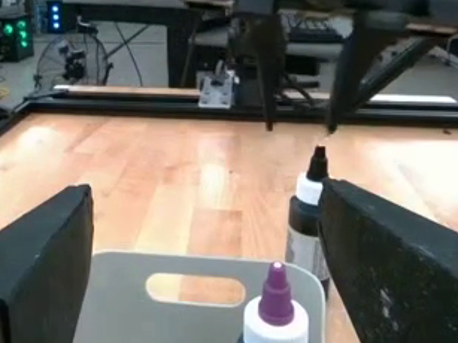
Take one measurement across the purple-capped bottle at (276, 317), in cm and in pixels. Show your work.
True size: about 2.7 cm
Endpoints: (243, 317), (308, 317)
Apparent size = 308 - 243 = 65 px
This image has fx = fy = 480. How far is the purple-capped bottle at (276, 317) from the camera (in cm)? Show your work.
Depth = focal length * true size / apparent size = 480 * 2.7 / 65 = 19.9 cm
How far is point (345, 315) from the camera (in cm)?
34.4
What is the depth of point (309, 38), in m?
1.05
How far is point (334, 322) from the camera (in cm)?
33.7
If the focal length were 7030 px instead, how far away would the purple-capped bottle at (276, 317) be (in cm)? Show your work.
Depth = focal length * true size / apparent size = 7030 * 2.7 / 65 = 292.0 cm
